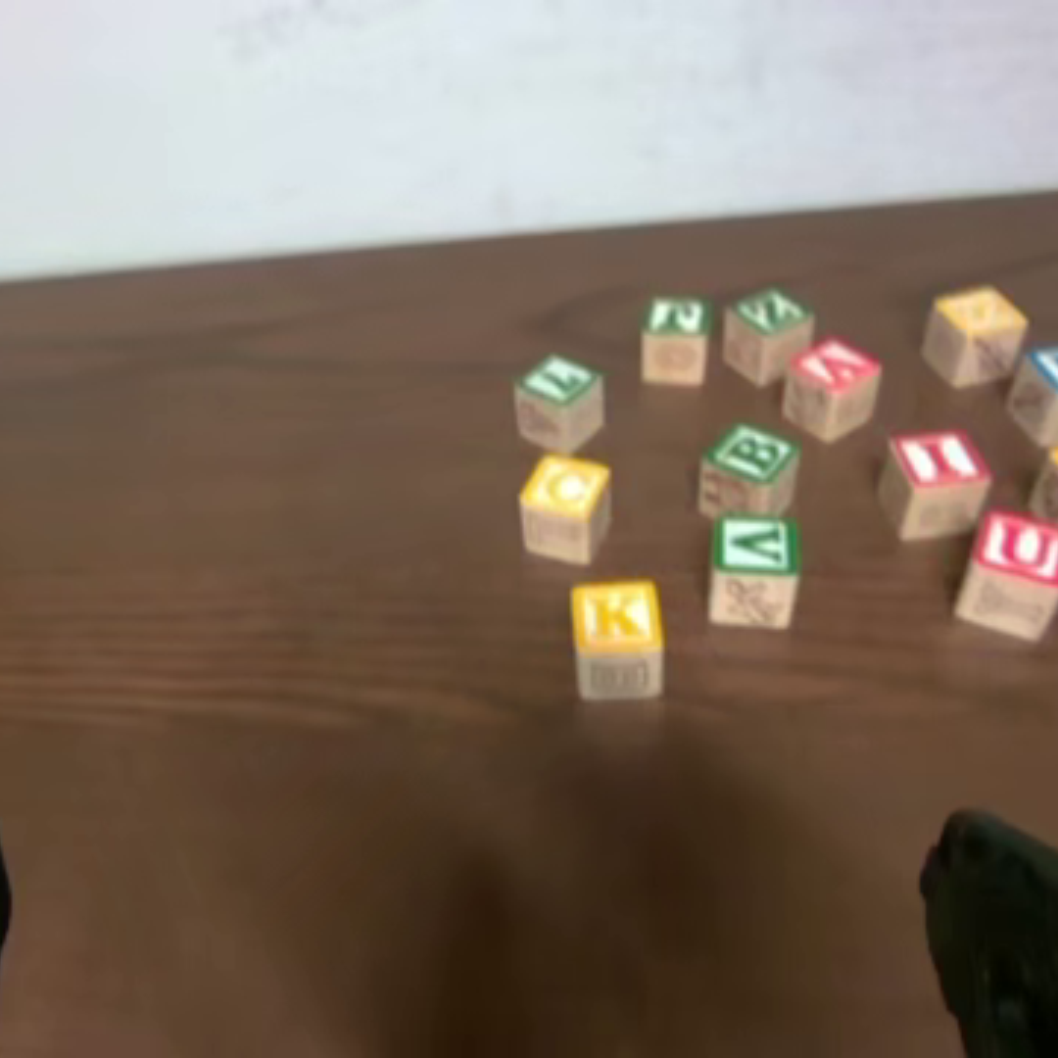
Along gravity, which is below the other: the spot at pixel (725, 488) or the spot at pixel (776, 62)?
the spot at pixel (725, 488)
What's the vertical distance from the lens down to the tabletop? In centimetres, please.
approx. 30.2 cm
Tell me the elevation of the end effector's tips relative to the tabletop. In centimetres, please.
approx. 21.1 cm
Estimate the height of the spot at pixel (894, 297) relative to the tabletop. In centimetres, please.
approx. 0.0 cm
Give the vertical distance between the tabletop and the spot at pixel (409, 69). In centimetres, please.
approx. 10.3 cm
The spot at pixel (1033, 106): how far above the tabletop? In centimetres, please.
approx. 4.9 cm
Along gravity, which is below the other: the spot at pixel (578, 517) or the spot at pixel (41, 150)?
the spot at pixel (578, 517)
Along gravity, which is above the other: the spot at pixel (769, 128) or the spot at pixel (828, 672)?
the spot at pixel (769, 128)
